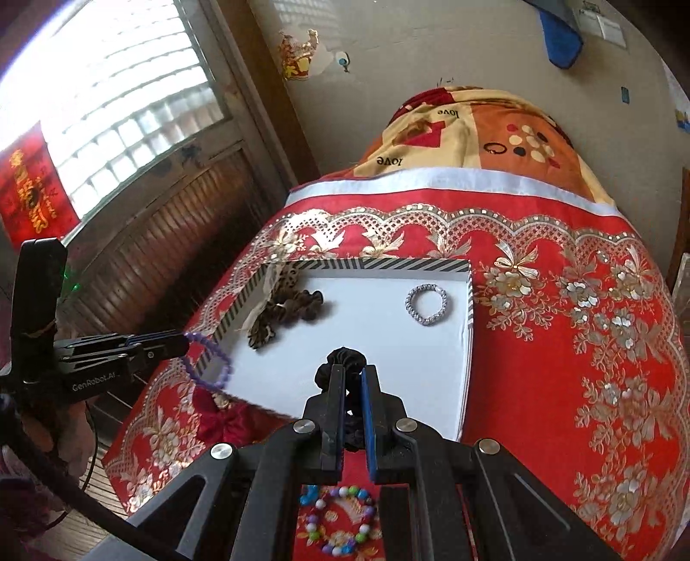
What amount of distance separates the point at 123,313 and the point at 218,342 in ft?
0.999

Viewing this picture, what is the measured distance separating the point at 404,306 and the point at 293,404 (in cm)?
17.9

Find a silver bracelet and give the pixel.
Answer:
(426, 304)

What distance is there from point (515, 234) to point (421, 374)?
26.5cm

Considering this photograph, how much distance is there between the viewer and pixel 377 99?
1.920 ft

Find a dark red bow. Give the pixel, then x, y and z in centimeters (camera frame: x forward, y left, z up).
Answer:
(220, 418), at (26.8, 14.9, -13.2)

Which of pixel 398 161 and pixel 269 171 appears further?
pixel 269 171

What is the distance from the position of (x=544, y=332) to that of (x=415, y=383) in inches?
6.47

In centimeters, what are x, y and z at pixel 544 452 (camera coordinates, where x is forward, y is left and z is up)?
(16.6, -18.2, -13.4)

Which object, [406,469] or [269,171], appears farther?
[269,171]

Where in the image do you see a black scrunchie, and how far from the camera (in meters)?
(345,357), 0.128 meters

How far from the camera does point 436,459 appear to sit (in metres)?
0.062

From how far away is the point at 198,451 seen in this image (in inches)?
10.53

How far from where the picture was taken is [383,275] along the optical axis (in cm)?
36.9

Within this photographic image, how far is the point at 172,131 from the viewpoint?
0.428m

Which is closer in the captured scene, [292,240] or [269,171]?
[292,240]

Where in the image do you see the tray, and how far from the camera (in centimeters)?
[380, 337], 31.0 centimeters

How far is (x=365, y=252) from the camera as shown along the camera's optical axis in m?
0.431

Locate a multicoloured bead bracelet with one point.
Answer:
(340,521)

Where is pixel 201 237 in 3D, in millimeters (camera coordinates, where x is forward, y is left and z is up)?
(582, 367, 172)

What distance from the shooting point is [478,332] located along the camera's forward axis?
10.86 inches

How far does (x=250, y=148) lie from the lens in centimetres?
64.1
